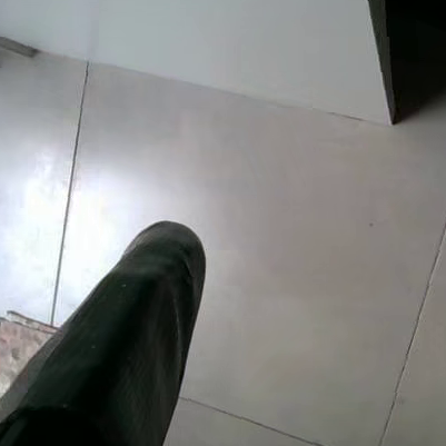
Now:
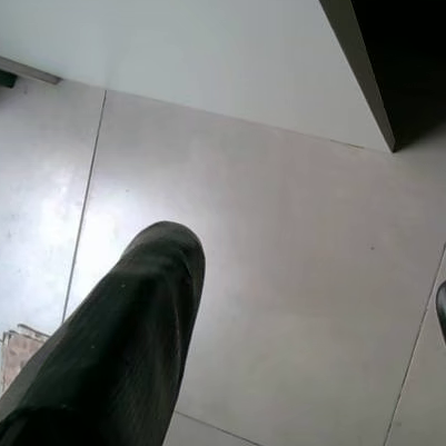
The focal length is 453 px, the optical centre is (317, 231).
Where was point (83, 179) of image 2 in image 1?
[68, 158]
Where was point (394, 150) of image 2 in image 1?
[394, 122]
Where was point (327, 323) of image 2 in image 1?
[327, 301]
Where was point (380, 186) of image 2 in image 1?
[380, 160]
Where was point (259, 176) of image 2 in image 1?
[254, 152]
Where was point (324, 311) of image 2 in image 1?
[324, 290]
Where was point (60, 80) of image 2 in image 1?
[37, 52]
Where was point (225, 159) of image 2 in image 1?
[217, 135]
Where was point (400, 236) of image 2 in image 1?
[402, 211]
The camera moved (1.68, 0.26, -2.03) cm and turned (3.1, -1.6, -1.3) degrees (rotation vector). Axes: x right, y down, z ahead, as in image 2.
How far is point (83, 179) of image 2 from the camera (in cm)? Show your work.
In image 1: (68, 158)
Lens distortion: small
With the camera's turn undone = (68, 158) rotated by (-3.1, 1.6, 1.3) degrees = (87, 178)
Shift in x = 87 - 83 = 4 px, too small to triangulate
Estimated depth ≈ 77.1 cm
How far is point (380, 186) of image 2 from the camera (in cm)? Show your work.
In image 1: (380, 160)
Lens distortion: small
With the camera's turn undone = (380, 160) rotated by (-3.1, 1.6, 1.3) degrees = (394, 186)
Shift in x = 394 - 380 = 14 px
Pixels from centre = 394 - 317 = 77 px
Depth = (focal length · move right - pixels from centre · move ahead) / shift = (453 · 1.68 - 77 · (-2.03)) / 14 = (761.04 - (-156.31)) / 14 = 917.35 / 14 = 65.5 cm
